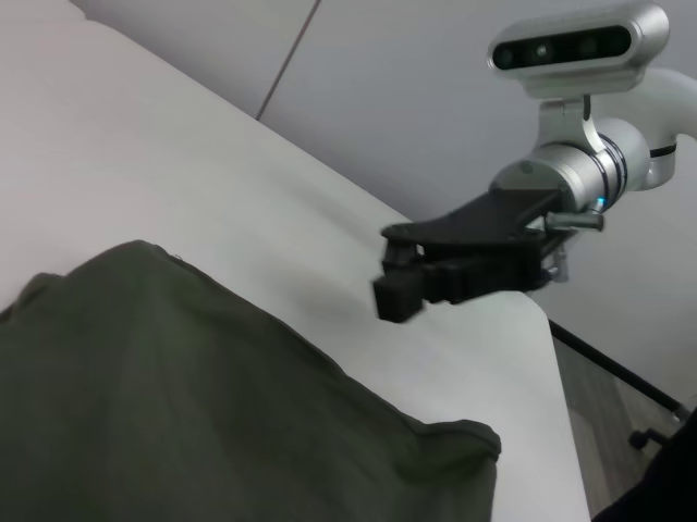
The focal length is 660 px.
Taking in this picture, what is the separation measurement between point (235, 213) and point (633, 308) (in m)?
2.64

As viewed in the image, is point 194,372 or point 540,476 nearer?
point 194,372

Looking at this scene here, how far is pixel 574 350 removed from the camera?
300.6 centimetres

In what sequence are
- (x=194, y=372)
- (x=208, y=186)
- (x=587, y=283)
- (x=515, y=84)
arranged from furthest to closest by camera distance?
(x=587, y=283), (x=515, y=84), (x=208, y=186), (x=194, y=372)

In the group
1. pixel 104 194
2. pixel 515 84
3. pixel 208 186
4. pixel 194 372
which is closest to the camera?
pixel 194 372

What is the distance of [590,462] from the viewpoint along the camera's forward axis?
2221 millimetres

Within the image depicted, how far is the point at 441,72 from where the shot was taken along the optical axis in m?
0.72

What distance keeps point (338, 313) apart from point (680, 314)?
8.868ft

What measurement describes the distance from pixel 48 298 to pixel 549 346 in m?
0.50

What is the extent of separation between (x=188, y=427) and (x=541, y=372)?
0.40 metres

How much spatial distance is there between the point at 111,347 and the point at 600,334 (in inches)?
114.21

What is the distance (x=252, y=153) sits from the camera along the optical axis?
64.7cm

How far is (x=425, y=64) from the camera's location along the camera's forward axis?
0.72 metres

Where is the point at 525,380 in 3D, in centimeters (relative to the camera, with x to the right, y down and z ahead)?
(15.4, 9.5, 55.8)

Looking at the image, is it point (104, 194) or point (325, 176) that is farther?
point (325, 176)

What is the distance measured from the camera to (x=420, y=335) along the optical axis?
0.52 metres

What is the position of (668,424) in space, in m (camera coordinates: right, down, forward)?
(1.399, 0.681, 2.874)

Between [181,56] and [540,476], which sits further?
[181,56]

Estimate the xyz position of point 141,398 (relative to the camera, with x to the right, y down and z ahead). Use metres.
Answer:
(-0.077, 0.051, 0.257)

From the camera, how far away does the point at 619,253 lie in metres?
2.72

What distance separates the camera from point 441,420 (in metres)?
0.44

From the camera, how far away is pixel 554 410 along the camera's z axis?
540 mm

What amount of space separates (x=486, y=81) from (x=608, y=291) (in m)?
2.32
